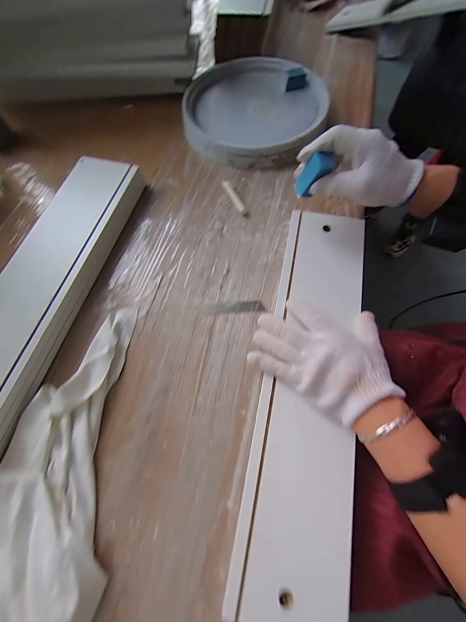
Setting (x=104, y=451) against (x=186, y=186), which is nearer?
(x=104, y=451)

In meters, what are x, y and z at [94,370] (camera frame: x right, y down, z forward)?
(-0.185, 0.080, 0.322)

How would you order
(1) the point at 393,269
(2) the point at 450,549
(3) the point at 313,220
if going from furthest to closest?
(1) the point at 393,269 > (3) the point at 313,220 > (2) the point at 450,549

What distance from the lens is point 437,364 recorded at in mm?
365

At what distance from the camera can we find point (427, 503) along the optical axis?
0.209 meters

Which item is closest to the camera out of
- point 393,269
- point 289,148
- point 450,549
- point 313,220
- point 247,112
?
point 450,549

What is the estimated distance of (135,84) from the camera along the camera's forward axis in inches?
23.73

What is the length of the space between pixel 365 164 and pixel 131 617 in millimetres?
559

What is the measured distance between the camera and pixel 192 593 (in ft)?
0.839

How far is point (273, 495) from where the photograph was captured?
1.022ft

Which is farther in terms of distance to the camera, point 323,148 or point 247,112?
point 247,112

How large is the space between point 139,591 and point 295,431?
0.810 feet

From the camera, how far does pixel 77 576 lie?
246mm

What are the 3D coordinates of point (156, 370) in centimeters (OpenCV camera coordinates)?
(-10.6, 8.2, 33.3)

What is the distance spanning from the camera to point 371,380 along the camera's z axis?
0.260 metres

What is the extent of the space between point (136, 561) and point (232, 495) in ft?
0.400

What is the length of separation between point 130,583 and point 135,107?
0.871m

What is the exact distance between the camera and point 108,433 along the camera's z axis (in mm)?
312

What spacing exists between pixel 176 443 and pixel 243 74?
0.776 meters

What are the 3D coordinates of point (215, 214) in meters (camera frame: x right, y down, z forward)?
(-0.032, -0.176, 0.437)

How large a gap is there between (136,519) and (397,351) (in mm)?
415

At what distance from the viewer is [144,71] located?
0.564 m
